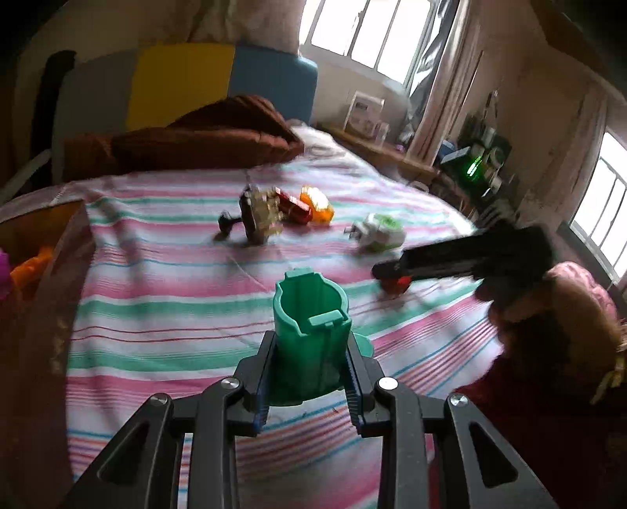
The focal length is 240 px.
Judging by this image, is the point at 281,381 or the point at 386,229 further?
the point at 386,229

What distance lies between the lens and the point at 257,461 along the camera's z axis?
0.102m

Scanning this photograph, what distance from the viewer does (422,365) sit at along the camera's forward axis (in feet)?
0.609

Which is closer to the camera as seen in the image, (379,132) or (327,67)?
(327,67)

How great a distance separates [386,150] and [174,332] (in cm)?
115.8

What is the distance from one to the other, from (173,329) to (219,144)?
33.4 cm

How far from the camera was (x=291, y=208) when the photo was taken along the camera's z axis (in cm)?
30.6

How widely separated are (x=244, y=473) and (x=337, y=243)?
0.265 meters

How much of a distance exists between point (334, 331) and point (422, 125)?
1.705 meters

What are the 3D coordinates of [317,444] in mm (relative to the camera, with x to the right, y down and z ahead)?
(5, 105, 119)

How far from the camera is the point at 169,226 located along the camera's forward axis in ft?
0.762

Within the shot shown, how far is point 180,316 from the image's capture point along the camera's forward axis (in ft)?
0.527

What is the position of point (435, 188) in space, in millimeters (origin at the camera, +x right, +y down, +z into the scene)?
(970, -637, 1580)

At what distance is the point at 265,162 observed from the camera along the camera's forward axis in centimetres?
40.8

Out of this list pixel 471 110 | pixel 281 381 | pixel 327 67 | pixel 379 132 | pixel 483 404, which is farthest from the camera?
pixel 471 110

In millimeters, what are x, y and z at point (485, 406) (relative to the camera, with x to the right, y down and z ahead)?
(152, 115, 140)

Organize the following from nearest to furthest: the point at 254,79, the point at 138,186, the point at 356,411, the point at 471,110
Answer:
the point at 356,411 → the point at 138,186 → the point at 254,79 → the point at 471,110

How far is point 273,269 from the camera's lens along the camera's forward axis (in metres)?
0.233

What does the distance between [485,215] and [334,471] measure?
20.2 centimetres

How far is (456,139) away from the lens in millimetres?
1690

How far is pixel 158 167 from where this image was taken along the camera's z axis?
0.329 metres

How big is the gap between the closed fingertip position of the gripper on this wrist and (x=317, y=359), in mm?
43

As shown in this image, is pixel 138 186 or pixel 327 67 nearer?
pixel 138 186

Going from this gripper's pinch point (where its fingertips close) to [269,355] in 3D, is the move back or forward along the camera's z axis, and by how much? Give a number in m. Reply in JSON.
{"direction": "back", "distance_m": 0.038}

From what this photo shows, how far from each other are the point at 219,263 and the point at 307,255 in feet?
0.315

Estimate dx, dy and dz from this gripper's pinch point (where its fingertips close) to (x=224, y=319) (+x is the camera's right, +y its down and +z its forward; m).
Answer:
(-0.064, 0.001, 0.043)

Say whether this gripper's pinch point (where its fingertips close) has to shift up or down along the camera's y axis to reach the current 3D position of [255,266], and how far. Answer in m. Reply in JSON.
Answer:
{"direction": "up", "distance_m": 0.040}
